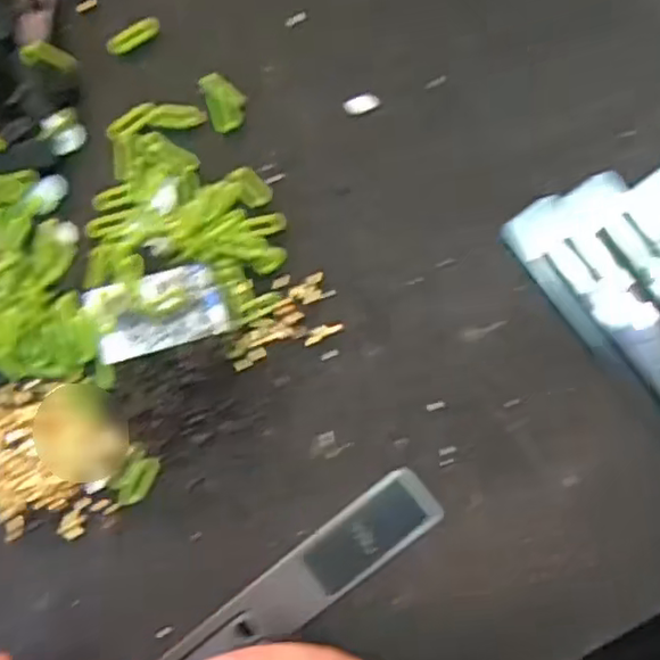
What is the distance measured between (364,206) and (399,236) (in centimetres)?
2.0

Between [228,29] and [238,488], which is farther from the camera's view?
[228,29]

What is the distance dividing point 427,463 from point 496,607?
6.4cm

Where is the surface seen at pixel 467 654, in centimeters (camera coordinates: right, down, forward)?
(5.6, 13.2, 27.1)

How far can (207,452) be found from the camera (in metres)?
0.287

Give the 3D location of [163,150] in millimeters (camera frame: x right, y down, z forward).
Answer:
(-72, -76, 311)

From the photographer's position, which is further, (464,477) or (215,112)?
(215,112)

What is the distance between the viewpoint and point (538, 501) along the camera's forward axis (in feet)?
0.908

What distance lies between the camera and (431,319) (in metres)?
0.294

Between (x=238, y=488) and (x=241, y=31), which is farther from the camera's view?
(x=241, y=31)

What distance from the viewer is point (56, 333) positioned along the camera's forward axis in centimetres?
29.6

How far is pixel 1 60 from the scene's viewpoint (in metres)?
0.313

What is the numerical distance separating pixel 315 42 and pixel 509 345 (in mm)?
157

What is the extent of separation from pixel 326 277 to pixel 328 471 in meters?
0.082

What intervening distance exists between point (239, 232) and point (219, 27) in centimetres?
9.5

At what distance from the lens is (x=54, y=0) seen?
32.3 centimetres

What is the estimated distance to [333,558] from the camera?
253 mm

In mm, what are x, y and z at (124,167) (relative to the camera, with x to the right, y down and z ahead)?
(-89, -69, 312)

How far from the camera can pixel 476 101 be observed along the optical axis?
307 mm

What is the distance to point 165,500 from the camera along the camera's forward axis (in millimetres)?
287

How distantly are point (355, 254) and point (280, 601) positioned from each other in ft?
0.477
